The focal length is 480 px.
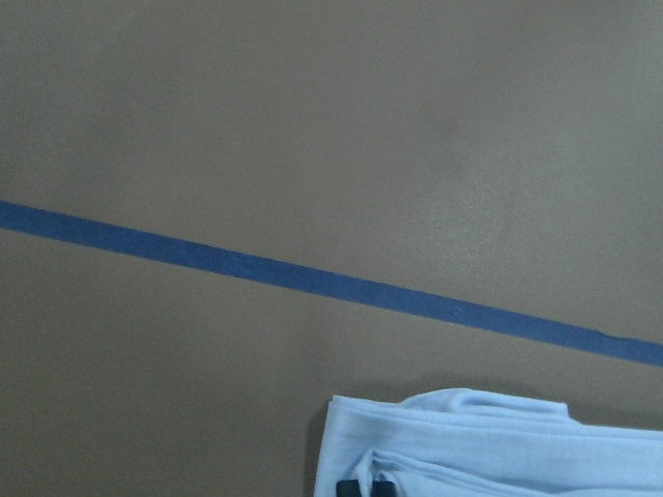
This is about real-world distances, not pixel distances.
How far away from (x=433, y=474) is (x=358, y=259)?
0.285ft

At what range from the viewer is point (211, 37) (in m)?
0.22

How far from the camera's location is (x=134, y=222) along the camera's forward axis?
189 millimetres

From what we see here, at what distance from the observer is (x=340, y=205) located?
0.20 m

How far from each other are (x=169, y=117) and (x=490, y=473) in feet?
0.63

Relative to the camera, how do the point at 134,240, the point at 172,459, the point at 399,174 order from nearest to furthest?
the point at 172,459, the point at 134,240, the point at 399,174

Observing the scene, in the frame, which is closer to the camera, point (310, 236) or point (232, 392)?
point (232, 392)

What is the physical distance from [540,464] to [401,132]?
0.15 metres

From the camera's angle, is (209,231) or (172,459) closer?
(172,459)

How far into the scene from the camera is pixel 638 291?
22.1 cm

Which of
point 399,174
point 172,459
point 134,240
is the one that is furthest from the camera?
point 399,174

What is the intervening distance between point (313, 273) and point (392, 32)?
0.431 feet

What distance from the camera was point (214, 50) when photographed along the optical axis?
0.21 meters

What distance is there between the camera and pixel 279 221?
197mm

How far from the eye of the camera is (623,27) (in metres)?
0.28

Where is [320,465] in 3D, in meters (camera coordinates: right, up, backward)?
(-0.004, -0.078, -0.175)

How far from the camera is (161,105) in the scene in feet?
0.67

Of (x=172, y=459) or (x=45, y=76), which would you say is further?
(x=45, y=76)

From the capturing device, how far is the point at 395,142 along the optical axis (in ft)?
0.72

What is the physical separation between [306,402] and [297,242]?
0.06 m

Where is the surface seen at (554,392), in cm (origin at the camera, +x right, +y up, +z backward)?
(9.3, -5.9, -20.1)

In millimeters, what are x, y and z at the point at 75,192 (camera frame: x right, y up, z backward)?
(-100, 23, -187)

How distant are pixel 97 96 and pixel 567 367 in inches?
8.94
